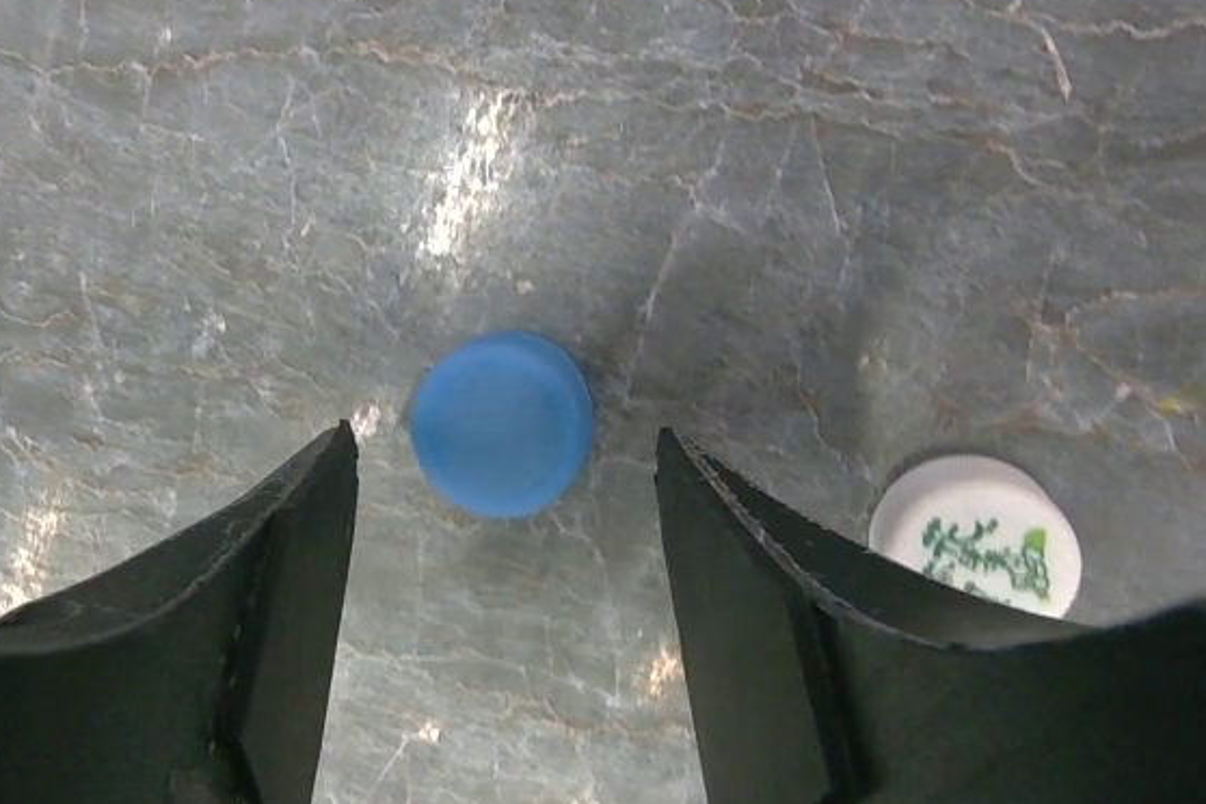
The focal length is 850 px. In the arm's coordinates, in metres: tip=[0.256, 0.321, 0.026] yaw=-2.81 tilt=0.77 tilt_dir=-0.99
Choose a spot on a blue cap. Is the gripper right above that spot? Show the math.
Blue cap: pixel (502, 422)
Spot straight below the gripper: (509, 448)
Offset right in the picture ≈ -0.002 m
Offset up in the picture ≈ 0.005 m
Picture right, in the arm's axes = (cos(yaw), sin(yaw)) = (cos(-2.81), sin(-2.81)) = (-0.946, -0.326)
Picture up, in the arm's axes = (-sin(yaw), cos(yaw)) = (0.326, -0.946)
Move = offset right * picture right + offset up * picture up = -0.002 * (-0.946, -0.326) + 0.005 * (0.326, -0.946) = (0.004, -0.004) m
New position = tip + move = (0.256, 0.321) + (0.004, -0.004) = (0.260, 0.317) m
Distance to move = sqrt(0.004^2 + (-0.004)^2) = 0.006 m
Lined up (within 0.02 m)? 0.006 < 0.02, so yes
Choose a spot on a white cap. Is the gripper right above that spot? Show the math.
White cap: pixel (973, 539)
Spot straight below the gripper: (509, 448)
Offset right in the picture ≈ 0.075 m
Offset up in the picture ≈ -0.011 m
Picture right, in the arm's axes = (cos(yaw), sin(yaw)) = (cos(-2.81), sin(-2.81)) = (-0.946, -0.326)
Picture up, in the arm's axes = (-sin(yaw), cos(yaw)) = (0.326, -0.946)
Move = offset right * picture right + offset up * picture up = 0.075 * (-0.946, -0.326) + (-0.011) * (0.326, -0.946) = (-0.075, -0.014) m
New position = tip + move = (0.256, 0.321) + (-0.075, -0.014) = (0.181, 0.307) m
Distance to move = sqrt((-0.075)^2 + (-0.014)^2) = 0.076 m
Lined up (within 0.02 m)? 0.076 >= 0.02, so no
